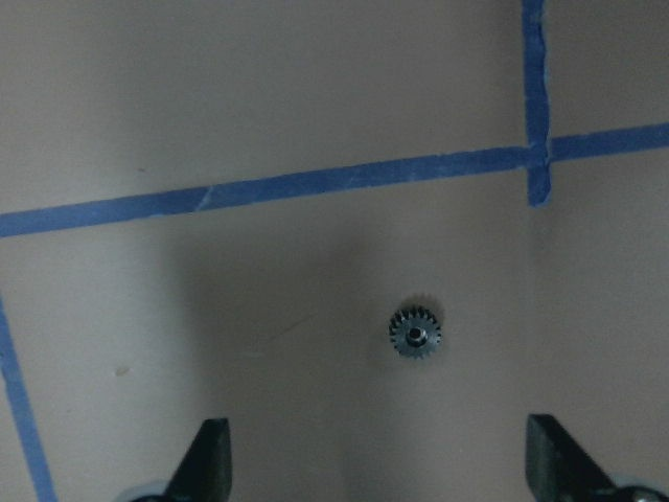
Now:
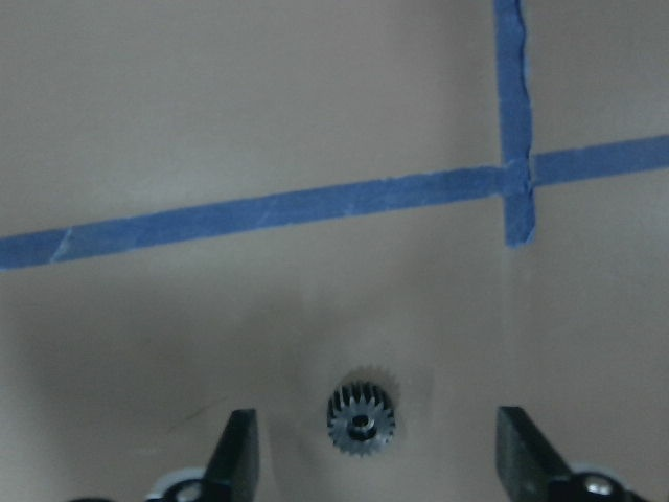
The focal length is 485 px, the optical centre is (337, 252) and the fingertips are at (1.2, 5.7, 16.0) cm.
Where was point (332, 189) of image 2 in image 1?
[401, 161]
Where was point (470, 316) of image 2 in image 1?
[499, 259]
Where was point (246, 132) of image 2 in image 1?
[340, 118]
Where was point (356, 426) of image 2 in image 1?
[412, 337]
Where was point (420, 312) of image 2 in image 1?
[461, 255]
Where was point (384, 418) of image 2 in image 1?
[433, 331]
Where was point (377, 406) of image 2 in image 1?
[428, 321]
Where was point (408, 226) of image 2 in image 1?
[454, 190]
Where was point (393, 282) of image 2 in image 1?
[442, 232]
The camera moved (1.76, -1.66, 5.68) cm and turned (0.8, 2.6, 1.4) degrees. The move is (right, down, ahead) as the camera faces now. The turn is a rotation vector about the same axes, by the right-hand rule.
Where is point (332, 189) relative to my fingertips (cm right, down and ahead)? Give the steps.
In image 1: (401, 161)
Lens distortion: small
With the camera's turn undone = (401, 161) rotated by (-0.8, -2.6, -1.4) degrees = (376, 167)
Disparity in x = 376 - 332 = 44 px
Pixels from centre = 376 - 337 = 39 px
Depth = (focal length * move right - pixels from centre * move ahead) / disparity = (485 * 1.76 - 39 * 5.68) / 44 = (853.6 - 221.52) / 44 = 632.08 / 44 = 14.4 cm
Right of the camera = (x - centre x) * depth / focal length = (332 - 337) * 14.4 / 485 = -0.1 cm
Down from the camera = (y - centre y) * depth / focal length = (189 - 252) * 14.4 / 485 = -1.9 cm
From the fingertips = (right, down, depth) - fingertips = (-0.1, -1.9, 14.4) - (1.2, 5.7, 16.0) = (-1.3, -7.6, -1.6) cm
Between the fingers? no
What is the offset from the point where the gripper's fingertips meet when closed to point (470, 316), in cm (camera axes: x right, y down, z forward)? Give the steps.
In image 1: (499, 259)
Lens distortion: small
With the camera's turn undone = (499, 259) rotated by (-0.8, -2.6, -1.4) degrees = (475, 262)
Disparity in y = 262 - 316 = -54 px
Pixels from centre = 262 - 252 = 10 px
Depth = (focal length * move down - pixels from centre * move ahead) / disparity = (485 * (-1.66) - 10 * 5.68) / (-54) = (-805.1 - 56.8) / (-54) = -861.9 / (-54) = 16.0 cm
Right of the camera = (x - centre x) * depth / focal length = (470 - 337) * 16.0 / 485 = 4.4 cm
Down from the camera = (y - centre y) * depth / focal length = (316 - 252) * 16.0 / 485 = 2.1 cm
From the fingertips = (right, down, depth) - fingertips = (4.4, 2.1, 16.0) - (1.2, 5.7, 16.0) = (3.2, -3.6, 0.0) cm
Between the fingers? no
